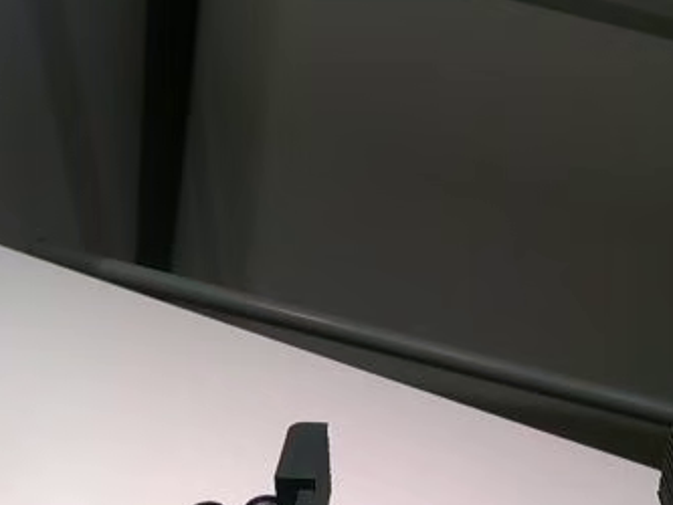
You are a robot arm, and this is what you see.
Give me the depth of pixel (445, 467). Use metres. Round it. About 0.39 metres.
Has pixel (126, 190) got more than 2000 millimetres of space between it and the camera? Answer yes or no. No.
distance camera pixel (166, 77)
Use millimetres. Pixel (166, 77) sits about 968 millimetres away.
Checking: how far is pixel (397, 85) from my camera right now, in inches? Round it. Somewhere near 34 inches.
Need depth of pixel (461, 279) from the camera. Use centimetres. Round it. Maybe 91 centimetres.
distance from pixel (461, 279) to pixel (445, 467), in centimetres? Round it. Around 54 centimetres, point to point.
